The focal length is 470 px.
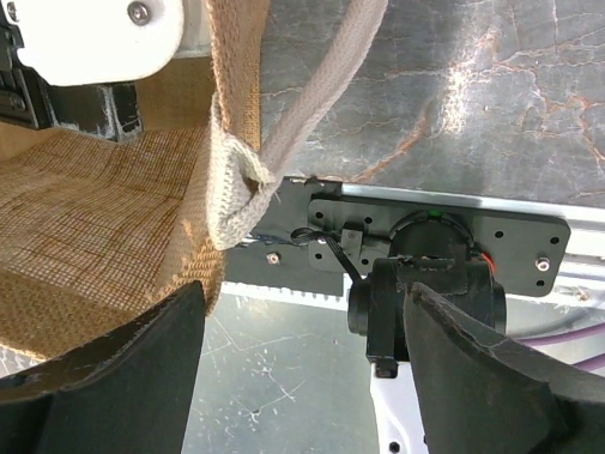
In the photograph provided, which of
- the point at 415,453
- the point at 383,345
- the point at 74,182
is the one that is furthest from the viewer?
the point at 74,182

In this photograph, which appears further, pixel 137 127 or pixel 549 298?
pixel 549 298

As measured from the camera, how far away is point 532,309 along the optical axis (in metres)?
0.391

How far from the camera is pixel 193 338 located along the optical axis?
5.26 inches

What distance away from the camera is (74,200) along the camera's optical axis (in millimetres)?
247

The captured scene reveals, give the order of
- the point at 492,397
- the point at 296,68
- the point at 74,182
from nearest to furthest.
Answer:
the point at 492,397, the point at 74,182, the point at 296,68

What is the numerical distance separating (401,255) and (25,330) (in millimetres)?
237

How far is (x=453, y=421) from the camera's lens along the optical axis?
3.87 inches

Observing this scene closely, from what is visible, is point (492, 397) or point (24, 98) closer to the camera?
point (492, 397)

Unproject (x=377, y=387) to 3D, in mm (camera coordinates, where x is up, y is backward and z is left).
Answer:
(-85, -242, -40)

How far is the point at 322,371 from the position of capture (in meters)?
0.480

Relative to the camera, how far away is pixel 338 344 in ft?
1.498

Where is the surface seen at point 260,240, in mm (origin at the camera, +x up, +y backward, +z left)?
(-12, -413, 37)

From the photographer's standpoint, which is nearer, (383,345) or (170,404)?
(170,404)

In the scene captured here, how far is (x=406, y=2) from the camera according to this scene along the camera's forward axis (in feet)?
0.990

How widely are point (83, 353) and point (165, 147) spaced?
0.253 m

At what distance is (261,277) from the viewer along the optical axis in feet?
1.419

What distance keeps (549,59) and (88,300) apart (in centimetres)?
30.0

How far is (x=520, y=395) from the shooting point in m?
0.068

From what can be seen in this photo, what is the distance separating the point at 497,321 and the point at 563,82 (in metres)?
0.168

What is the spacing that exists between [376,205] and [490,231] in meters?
0.089

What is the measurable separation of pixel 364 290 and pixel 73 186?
0.587ft

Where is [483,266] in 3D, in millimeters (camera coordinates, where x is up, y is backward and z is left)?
(-22, -261, -102)
